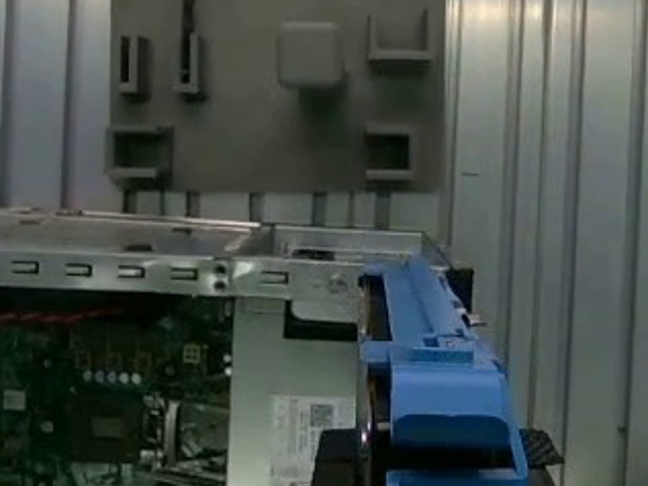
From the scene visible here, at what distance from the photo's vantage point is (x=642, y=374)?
0.52 metres

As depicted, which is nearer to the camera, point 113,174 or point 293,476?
point 293,476

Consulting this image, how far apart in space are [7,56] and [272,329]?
283mm

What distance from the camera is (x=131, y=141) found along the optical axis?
0.49 m

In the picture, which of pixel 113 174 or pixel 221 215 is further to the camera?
pixel 221 215

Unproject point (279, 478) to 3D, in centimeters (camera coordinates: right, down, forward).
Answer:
(-1.9, 10.2, 36.9)

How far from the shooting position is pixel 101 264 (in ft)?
1.14

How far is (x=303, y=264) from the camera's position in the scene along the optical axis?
34.5 centimetres

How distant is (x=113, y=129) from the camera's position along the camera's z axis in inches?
18.49

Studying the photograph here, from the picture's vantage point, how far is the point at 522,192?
1.665 ft

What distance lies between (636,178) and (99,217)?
0.33 metres

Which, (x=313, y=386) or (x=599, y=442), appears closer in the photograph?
(x=313, y=386)

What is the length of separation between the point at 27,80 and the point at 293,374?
0.28 metres

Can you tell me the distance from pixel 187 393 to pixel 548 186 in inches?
10.17

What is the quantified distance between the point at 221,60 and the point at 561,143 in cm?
22.0

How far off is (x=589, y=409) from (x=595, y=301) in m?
0.07

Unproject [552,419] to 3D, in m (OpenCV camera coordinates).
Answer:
(0.147, 0.112, 0.523)

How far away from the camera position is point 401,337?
0.512ft

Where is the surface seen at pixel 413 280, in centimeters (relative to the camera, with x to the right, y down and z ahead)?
(2.3, 0.9, 20.4)

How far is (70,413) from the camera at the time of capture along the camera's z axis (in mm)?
517

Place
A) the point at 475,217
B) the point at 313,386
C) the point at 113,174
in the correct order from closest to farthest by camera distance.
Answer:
the point at 313,386, the point at 113,174, the point at 475,217

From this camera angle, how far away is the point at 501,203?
509 mm

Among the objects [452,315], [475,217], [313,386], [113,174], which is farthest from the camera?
[475,217]
